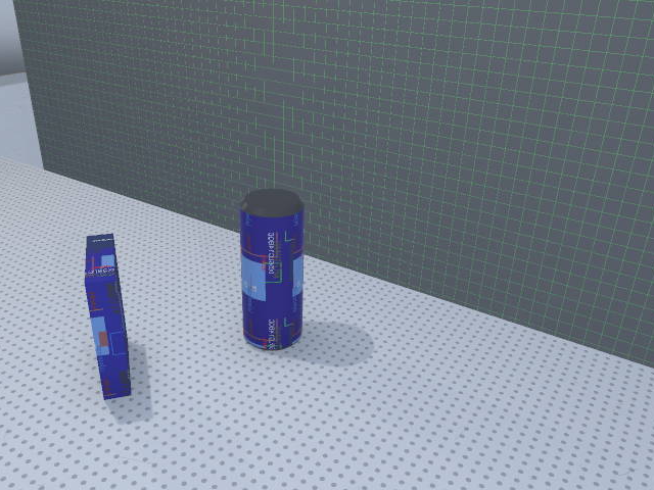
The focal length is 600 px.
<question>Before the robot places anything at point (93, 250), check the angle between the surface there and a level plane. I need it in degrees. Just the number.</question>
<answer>0</answer>
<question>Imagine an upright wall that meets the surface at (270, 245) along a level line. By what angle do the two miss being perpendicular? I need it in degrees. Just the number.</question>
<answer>90</answer>
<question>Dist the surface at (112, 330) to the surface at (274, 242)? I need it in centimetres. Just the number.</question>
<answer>13.6</answer>
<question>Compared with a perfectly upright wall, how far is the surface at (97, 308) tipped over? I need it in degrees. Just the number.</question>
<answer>0</answer>
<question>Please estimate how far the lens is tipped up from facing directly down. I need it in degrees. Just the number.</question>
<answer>63</answer>
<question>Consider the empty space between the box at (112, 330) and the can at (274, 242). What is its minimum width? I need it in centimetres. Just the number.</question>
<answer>9.9</answer>
